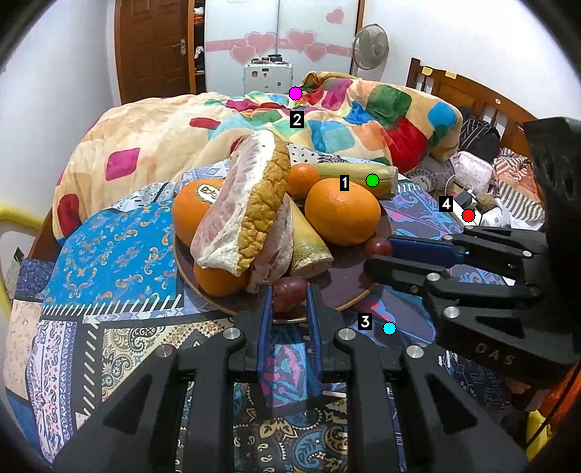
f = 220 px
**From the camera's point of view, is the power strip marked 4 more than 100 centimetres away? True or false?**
False

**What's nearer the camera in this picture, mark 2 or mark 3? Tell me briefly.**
I'd say mark 3.

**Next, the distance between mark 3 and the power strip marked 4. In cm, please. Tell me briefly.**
~59 centimetres

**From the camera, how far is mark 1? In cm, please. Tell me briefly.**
I'd say 19 centimetres.

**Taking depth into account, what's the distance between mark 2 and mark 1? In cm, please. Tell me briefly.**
Straight line: 97 centimetres.

